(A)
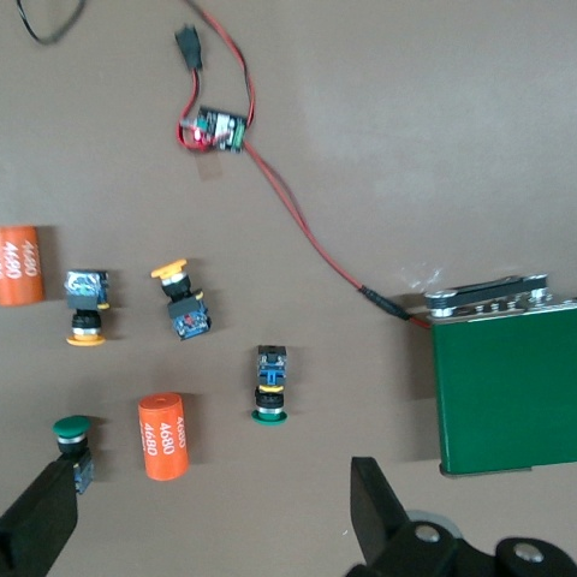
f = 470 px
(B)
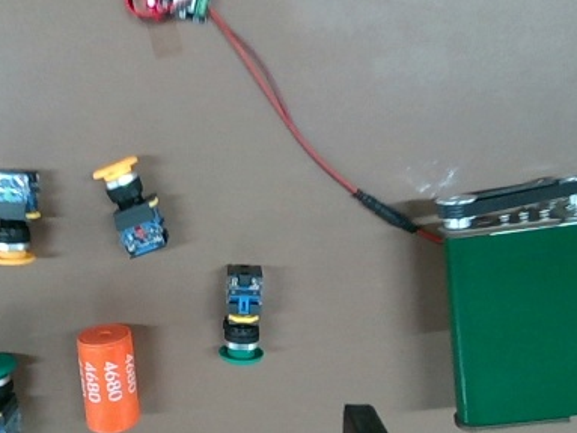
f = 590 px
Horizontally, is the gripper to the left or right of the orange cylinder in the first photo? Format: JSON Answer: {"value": "right"}
